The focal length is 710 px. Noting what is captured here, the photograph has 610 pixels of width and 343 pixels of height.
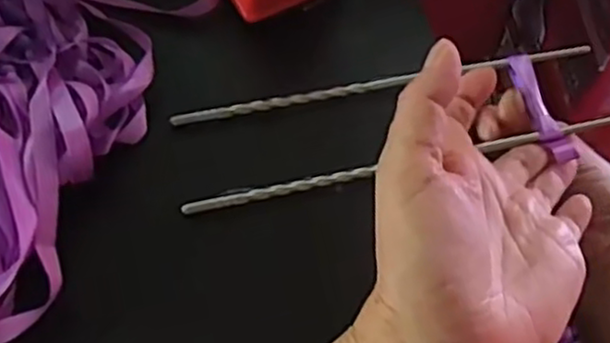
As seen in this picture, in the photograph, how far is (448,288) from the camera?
9.23 inches

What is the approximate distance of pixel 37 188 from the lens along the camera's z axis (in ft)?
1.053

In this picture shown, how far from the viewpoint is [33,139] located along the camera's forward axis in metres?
0.327

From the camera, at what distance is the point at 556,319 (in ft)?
0.843

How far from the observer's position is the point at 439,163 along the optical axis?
10.00 inches

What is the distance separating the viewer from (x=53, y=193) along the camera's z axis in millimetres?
325

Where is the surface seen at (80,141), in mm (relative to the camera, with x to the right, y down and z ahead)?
(-100, -14, 326)

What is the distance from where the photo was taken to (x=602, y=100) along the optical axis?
63.4 centimetres

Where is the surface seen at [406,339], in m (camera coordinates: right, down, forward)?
(0.034, 0.055, 0.236)

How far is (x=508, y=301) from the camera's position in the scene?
0.823 ft

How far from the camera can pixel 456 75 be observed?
0.262m

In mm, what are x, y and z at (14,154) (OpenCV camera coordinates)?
(-129, -8, 325)
